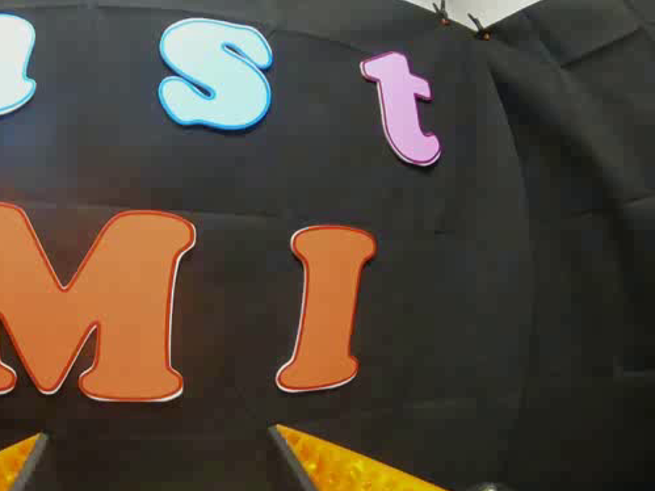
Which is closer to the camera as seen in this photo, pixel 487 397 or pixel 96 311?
pixel 96 311

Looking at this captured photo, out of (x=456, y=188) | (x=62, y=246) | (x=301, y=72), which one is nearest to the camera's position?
(x=62, y=246)

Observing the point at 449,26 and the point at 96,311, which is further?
the point at 449,26

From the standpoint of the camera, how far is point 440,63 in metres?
0.903

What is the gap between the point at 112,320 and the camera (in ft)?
1.566

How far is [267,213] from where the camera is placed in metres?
0.600

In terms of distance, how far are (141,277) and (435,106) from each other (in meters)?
0.693

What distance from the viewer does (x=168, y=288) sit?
51.5cm

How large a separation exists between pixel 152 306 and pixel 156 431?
205mm

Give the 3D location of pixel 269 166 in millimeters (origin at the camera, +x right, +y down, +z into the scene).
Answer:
(-77, -128, 612)

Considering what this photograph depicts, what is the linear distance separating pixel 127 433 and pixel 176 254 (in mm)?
290

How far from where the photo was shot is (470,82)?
953 millimetres

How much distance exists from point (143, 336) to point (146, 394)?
9.2 cm

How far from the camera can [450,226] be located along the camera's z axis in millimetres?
814

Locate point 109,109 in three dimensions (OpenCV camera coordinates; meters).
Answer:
(-0.273, -0.217, 0.505)

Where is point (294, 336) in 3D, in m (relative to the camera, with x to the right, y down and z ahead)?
(-0.043, 0.146, 0.615)

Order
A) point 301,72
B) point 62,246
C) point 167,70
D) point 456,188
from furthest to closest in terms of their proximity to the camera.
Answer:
point 456,188, point 301,72, point 167,70, point 62,246

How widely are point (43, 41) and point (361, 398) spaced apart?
80.6 cm

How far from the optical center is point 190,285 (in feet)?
1.755

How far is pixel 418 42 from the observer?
881 millimetres

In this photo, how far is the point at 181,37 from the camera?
583 millimetres

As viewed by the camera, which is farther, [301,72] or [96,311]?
[301,72]

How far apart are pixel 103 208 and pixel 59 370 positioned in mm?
247
